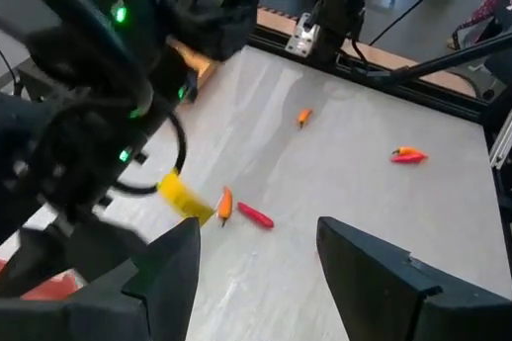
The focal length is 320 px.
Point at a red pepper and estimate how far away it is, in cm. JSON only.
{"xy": [252, 213], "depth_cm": 44.7}
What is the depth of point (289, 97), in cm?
62.4
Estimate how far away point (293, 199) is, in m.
0.481
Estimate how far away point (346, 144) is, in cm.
56.7
